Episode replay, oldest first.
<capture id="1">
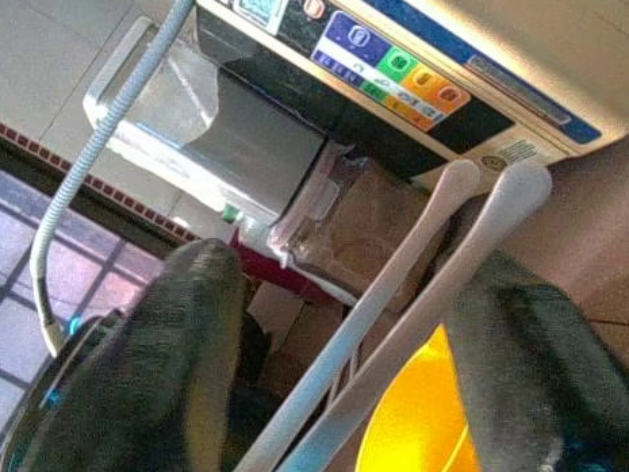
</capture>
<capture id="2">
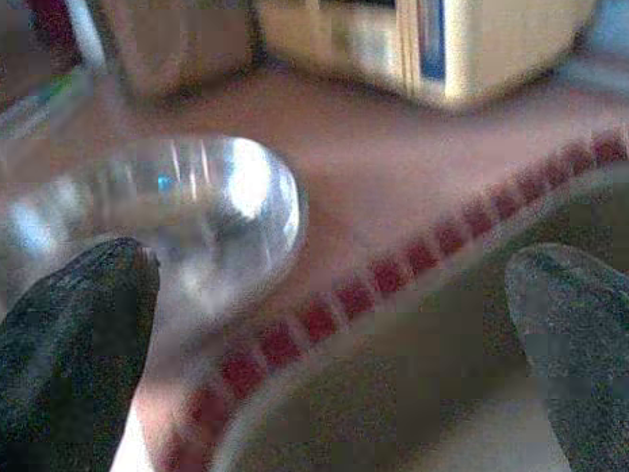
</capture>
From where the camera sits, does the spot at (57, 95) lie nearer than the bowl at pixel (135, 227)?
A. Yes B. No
B
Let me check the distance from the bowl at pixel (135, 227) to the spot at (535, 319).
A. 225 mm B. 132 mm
A
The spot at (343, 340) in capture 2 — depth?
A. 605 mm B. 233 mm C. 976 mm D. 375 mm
B
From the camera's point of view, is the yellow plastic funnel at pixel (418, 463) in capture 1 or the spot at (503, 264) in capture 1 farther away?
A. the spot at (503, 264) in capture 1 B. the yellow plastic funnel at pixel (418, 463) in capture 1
B
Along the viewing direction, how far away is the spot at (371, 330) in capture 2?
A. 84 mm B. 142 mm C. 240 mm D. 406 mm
C
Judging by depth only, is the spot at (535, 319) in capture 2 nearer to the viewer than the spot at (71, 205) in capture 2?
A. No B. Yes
B
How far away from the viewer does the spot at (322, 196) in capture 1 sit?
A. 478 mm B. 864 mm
A
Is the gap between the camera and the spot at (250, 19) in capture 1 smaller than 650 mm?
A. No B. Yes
B
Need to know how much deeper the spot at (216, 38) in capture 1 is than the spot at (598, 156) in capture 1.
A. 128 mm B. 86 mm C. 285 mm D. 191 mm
B
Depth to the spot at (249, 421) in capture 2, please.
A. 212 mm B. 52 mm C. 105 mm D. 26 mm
A
